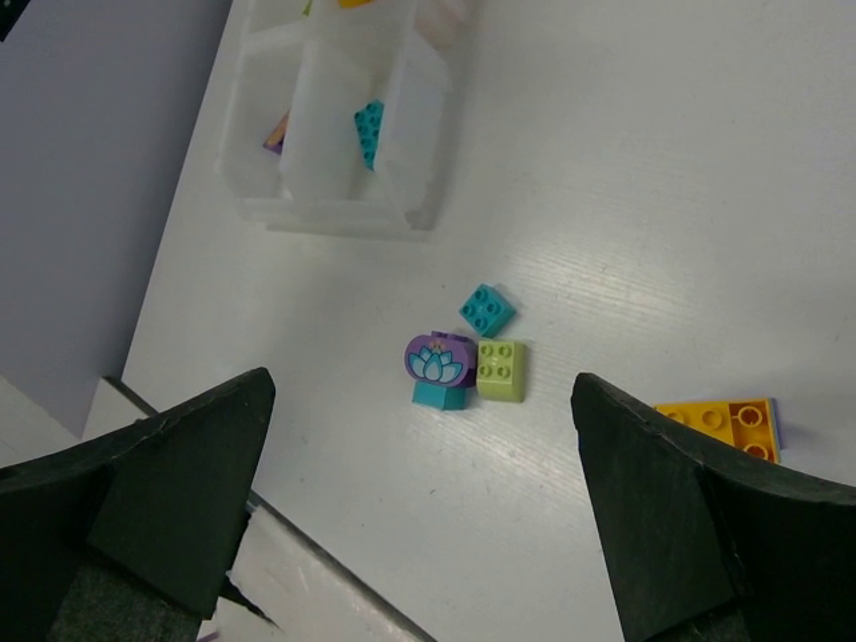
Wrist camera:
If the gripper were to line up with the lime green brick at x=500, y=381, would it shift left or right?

right

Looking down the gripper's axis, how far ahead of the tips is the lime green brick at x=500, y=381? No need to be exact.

Estimated 14 cm.

